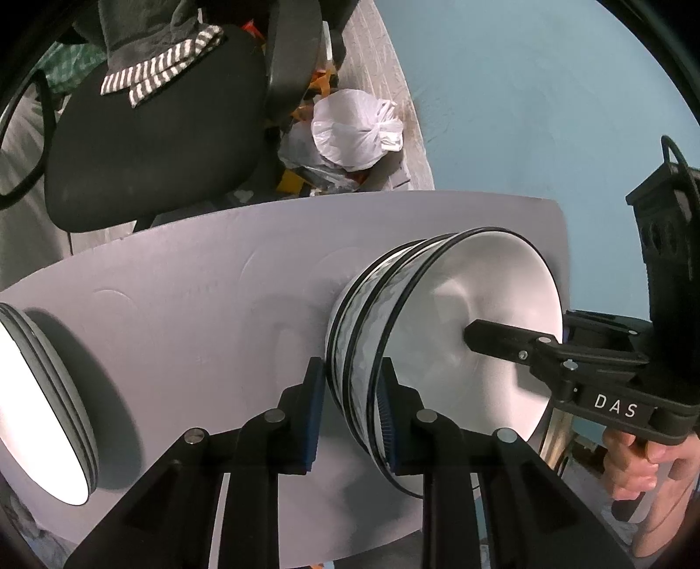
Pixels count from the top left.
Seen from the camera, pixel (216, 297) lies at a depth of 0.14m.
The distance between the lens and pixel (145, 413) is 0.13m.
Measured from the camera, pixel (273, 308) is 0.15m away.
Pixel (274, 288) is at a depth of 0.15m.
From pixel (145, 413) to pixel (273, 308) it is 0.12m.
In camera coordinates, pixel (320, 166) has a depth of 0.55m.
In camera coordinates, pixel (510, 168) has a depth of 0.30m.
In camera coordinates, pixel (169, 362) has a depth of 0.14m.
